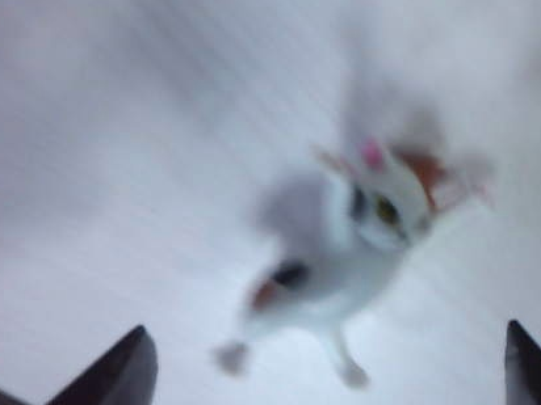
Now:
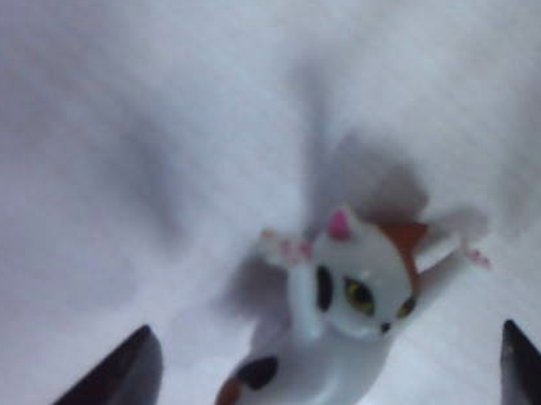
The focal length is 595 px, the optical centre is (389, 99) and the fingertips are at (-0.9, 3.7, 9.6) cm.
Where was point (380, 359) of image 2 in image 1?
[391, 274]
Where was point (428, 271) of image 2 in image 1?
[440, 206]
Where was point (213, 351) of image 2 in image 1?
[237, 259]
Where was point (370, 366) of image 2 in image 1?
[385, 276]
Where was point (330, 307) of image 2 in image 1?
[360, 216]
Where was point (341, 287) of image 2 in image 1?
[371, 201]
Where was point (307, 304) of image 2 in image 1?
[341, 211]
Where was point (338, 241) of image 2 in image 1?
[370, 164]
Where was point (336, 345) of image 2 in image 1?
[360, 253]
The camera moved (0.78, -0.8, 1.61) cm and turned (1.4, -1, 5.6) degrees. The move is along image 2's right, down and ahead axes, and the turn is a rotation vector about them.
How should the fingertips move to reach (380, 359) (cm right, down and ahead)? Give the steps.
Match in image 1: (391, 274)
Lens distortion: small
Corrected for the turn = (391, 274) rotated by (-1.4, 1, -5.6) degrees = (419, 288)
Disparity in y = 288 - 359 = -71 px
Pixels from centre = 288 - 99 = 189 px
Depth = (focal length * move down - pixels from centre * move ahead) / disparity = (595 * (-0.8) - 189 * 1.61) / (-71) = (-476 - 304.29) / (-71) = -780.29 / (-71) = 11.0 cm
Right of the camera = (x - centre x) * depth / focal length = (380 - 389) * 11.0 / 595 = -0.2 cm
Down from the camera = (y - centre y) * depth / focal length = (359 - 99) * 11.0 / 595 = 4.8 cm
From the fingertips = (right, down, depth) - fingertips = (-0.2, 4.8, 11.0) - (-0.9, 3.7, 9.6) = (0.7, 1.1, 1.4) cm
If I closed now, would that point be between the fingertips? maybe
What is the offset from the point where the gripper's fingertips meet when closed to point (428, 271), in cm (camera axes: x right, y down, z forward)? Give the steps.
Match in image 1: (440, 206)
Lens distortion: small
Corrected for the turn = (440, 206) rotated by (-1.4, 1, -5.6) degrees = (462, 215)
Disparity in y = 215 - 271 = -56 px
Pixels from centre = 215 - 99 = 116 px
Depth = (focal length * move down - pixels from centre * move ahead) / disparity = (595 * (-0.8) - 116 * 1.61) / (-56) = (-476 - 186.76) / (-56) = -662.76 / (-56) = 11.8 cm
Right of the camera = (x - centre x) * depth / focal length = (428 - 389) * 11.8 / 595 = 0.8 cm
Down from the camera = (y - centre y) * depth / focal length = (271 - 99) * 11.8 / 595 = 3.4 cm
From the fingertips = (right, down, depth) - fingertips = (0.8, 3.4, 11.8) - (-0.9, 3.7, 9.6) = (1.7, -0.3, 2.2) cm
If I closed now, would that point be between the fingertips? no
